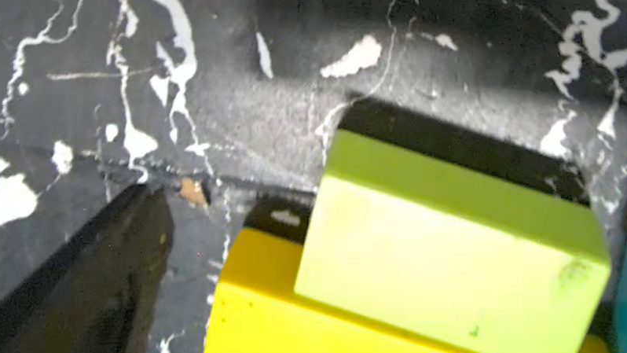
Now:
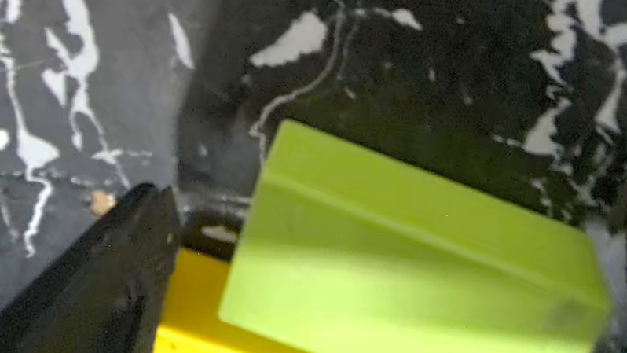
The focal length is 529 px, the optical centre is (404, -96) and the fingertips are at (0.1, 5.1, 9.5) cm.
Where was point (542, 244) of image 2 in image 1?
[557, 224]
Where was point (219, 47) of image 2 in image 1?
[295, 61]
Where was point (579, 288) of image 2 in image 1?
[587, 257]
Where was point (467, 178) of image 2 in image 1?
[494, 171]
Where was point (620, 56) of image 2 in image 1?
[617, 77]
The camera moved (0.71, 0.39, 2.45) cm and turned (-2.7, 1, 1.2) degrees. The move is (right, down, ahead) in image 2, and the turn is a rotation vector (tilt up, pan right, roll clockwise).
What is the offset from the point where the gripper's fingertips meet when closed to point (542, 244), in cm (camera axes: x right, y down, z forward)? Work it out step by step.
In image 1: (557, 224)
Lens distortion: small
Corrected for the turn = (557, 224) rotated by (2.7, -1, -1.2) degrees = (549, 186)
Shift in y = 186 - 244 = -58 px
Pixels from centre = 186 - (-96) = 282 px
Depth = (focal length × move down - pixels from centre × move ahead) / shift = (529 × 0.39 - 282 × 2.45) / (-58) = (206.31 - 690.9) / (-58) = -484.59 / (-58) = 8.4 cm
Right of the camera ≈ 2.2 cm
Down from the camera ≈ 5.0 cm
From the fingertips = (right, down, depth) - fingertips = (2.2, 5.0, 8.4) - (0.1, 5.1, 9.5) = (2.1, -0.1, -1.1) cm
Between the fingers? maybe
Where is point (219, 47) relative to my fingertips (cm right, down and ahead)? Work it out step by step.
In image 1: (295, 61)
Lens distortion: small
Corrected for the turn = (295, 61) rotated by (2.7, -1, -1.2) degrees = (290, 37)
Shift in x = 290 - 219 = 71 px
Pixels from centre = 290 - 404 = -114 px
Depth = (focal length × move right - pixels from centre × move ahead) / shift = (529 × 0.71 - (-114) × 2.45) / 71 = (375.59 - (-279.3)) / 71 = 654.89 / 71 = 9.2 cm
Right of the camera ≈ -3.2 cm
Down from the camera ≈ 2.3 cm
From the fingertips = (right, down, depth) - fingertips = (-3.2, 2.3, 9.2) - (0.1, 5.1, 9.5) = (-3.3, -2.8, -0.3) cm
Between the fingers? no
